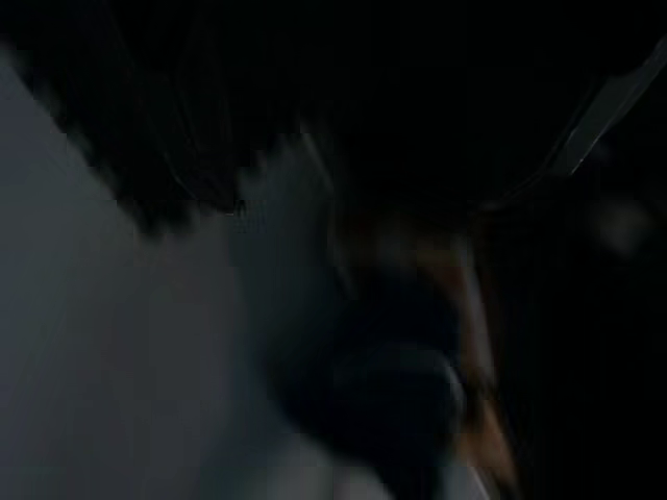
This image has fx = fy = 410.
Please tell me the depth of the surface at (193,178) as seen from the camera.
[1] 8.9 centimeters
[2] 13.2 centimeters
[1]
what is distance between the surface at (379,229) and the surface at (203,171)
[1] 209.5 centimeters
[2] 78.5 centimeters
[3] 128.2 centimeters
[2]
Depth to the surface at (379,229), please.
[1] 149.8 centimeters
[2] 86.1 centimeters
[2]
From the viewpoint of this shot, is the surface at (203,171) under 4 centimeters away?
[1] Yes
[2] No
[2]
Checking: how far is the surface at (376,227) from the surface at (189,132)?
[1] 79.6 centimeters
[2] 39.9 centimeters
[1]
What depth would a depth sensor at the camera report for the surface at (189,132)?
[1] 4.3 centimeters
[2] 23.4 centimeters
[3] 7.6 centimeters
[4] 13.3 centimeters
[3]
How far does the camera sit from the surface at (338,186)?
[1] 86.3 centimeters
[2] 52.7 centimeters
[3] 32.2 centimeters
[4] 141.2 centimeters
[1]
Distance from the surface at (350,178) to the surface at (193,178)?
[1] 76.7 centimeters
[2] 152.8 centimeters
[3] 108.3 centimeters
[1]
